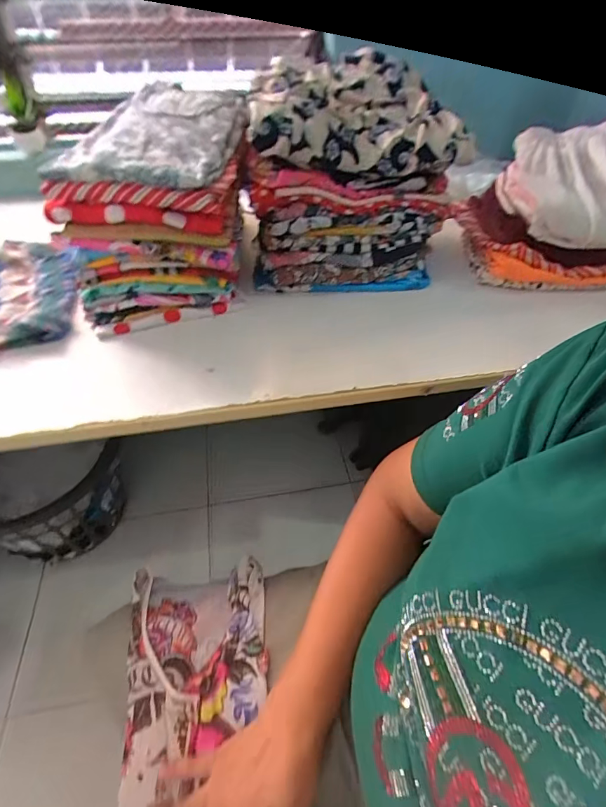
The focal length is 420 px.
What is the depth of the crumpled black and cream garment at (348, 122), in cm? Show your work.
Edge pixels: (248, 135), (472, 135)
Real size ~ 28.6 cm
Apparent size = 472 - 248 = 224 px
Distance = focal length * real size / apparent size = 420 * 28.6 / 224 = 53.6 cm
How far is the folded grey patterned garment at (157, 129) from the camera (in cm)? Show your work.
Edge pixels: (41, 167), (216, 180)
Real size ~ 20.2 cm
Apparent size = sqrt((216 - 41)**2 + (180 - 167)**2) = 175 px
Distance = focal length * real size / apparent size = 420 * 20.2 / 175 = 48.5 cm
